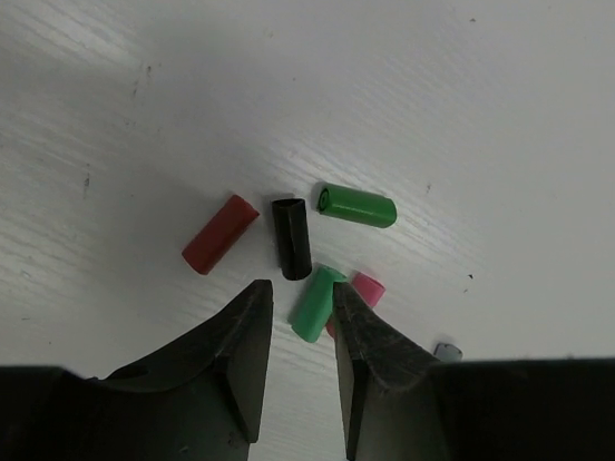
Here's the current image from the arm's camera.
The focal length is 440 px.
The estimated depth of the spot at pixel (171, 365) from the camera is 7.8 cm.
The spot at pixel (104, 23) is at a depth of 13.5 cm.
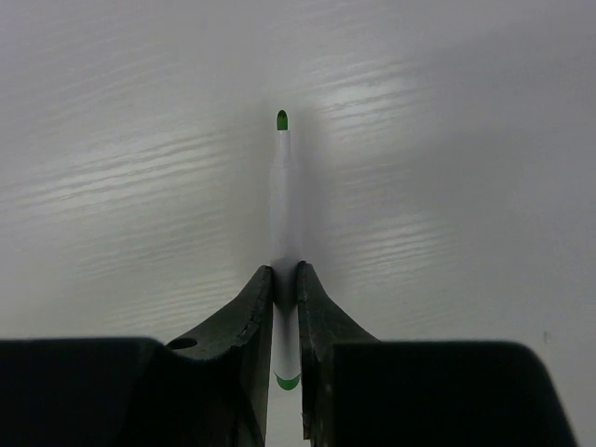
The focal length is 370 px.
The estimated depth of the spot at pixel (464, 225) from the camera is 16.8 cm.
The spot at pixel (486, 335) is at a depth of 18.1 cm.
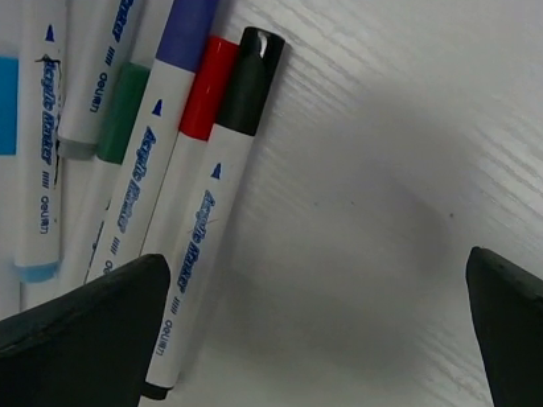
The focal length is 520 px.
The estimated depth of the spot at pixel (308, 72) from the camera is 15.7 cm.
The spot at pixel (190, 157) is at a depth of 15.9 cm.
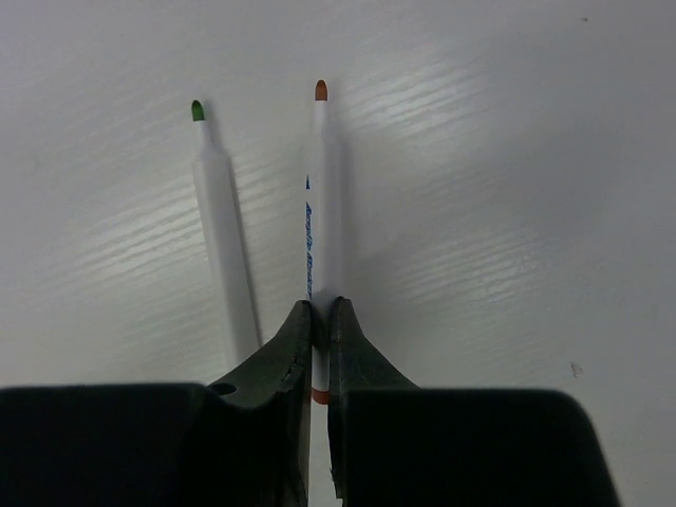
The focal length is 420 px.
The estimated depth of the spot at pixel (183, 187) from the camera is 15.5 cm.
The spot at pixel (222, 267) is at a depth of 15.8 cm.
